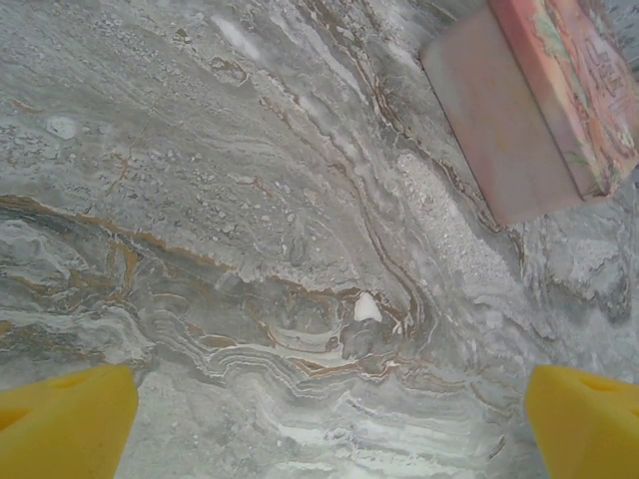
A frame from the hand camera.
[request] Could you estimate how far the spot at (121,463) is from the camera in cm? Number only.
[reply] 14.9
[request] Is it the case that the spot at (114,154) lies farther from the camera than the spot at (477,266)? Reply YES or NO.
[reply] NO
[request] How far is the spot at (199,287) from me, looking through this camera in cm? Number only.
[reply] 18.2
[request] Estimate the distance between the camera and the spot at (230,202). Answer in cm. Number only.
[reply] 20.3
